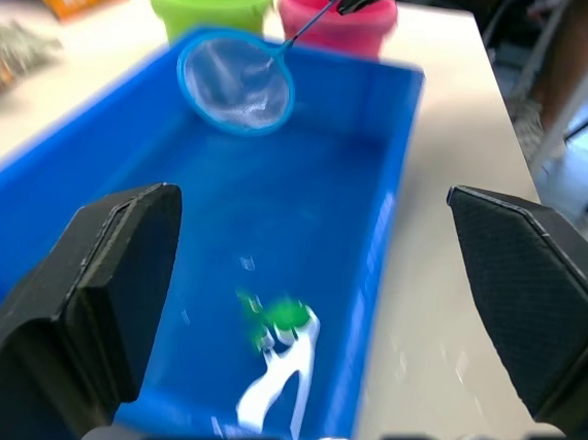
> Camera distance of the spot at (x=524, y=365)?
The spot at (x=524, y=365) sits about 0.071 m away.
> What's the camera depth reading for the spot at (x=174, y=250)?
Somewhere near 0.091 m.
> Find the depth of the spot at (x=546, y=319).
Maybe 0.066 m.
